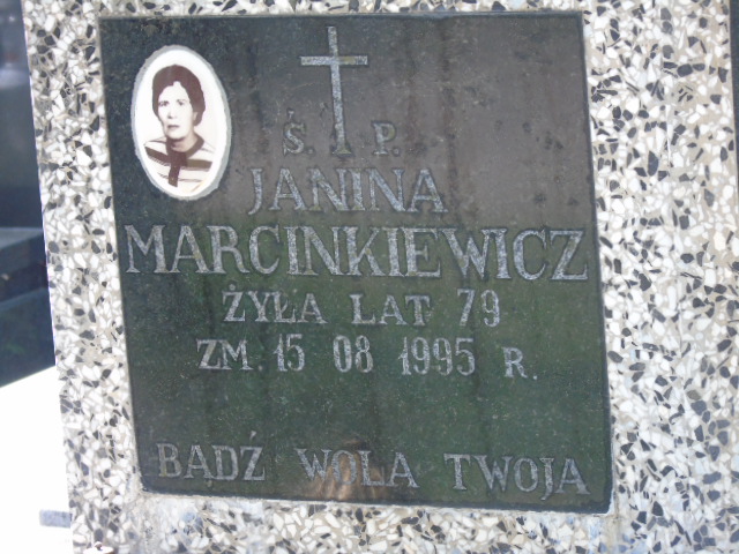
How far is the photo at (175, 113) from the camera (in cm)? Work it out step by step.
Edge pixels: (171, 45), (190, 200)
True size ≈ 12.0 cm
Apparent size = sqrt((190 - 171)^2 + (200 - 45)^2) = 156 px
Focal length ≈ 4540 px
Depth = focal length * true size / apparent size = 4540 * 12.0 / 156 = 349.2 cm
